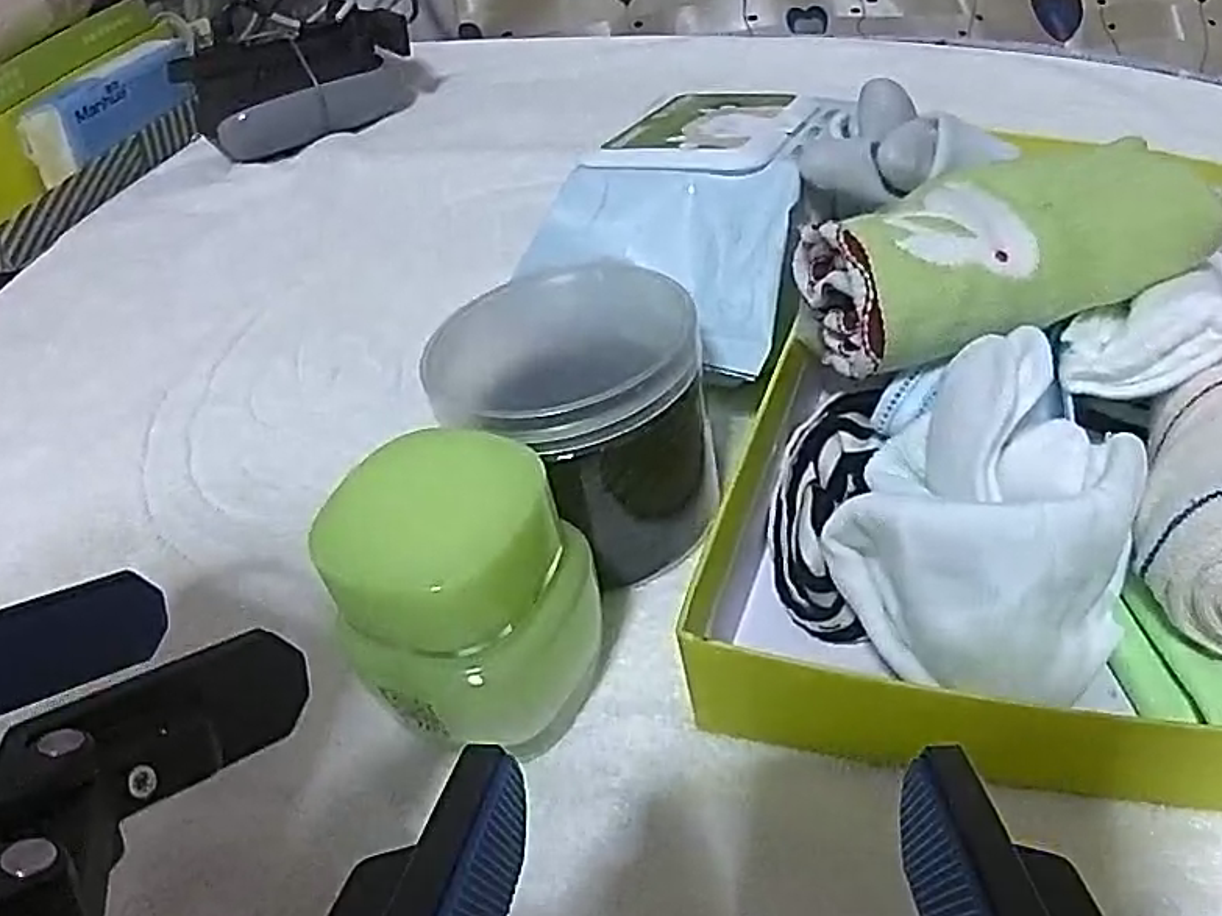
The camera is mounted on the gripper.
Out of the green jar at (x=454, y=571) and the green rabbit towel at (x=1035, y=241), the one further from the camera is the green rabbit towel.
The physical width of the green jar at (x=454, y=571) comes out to 5.6 centimetres.
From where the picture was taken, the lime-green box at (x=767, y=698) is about 19.3 centimetres away.
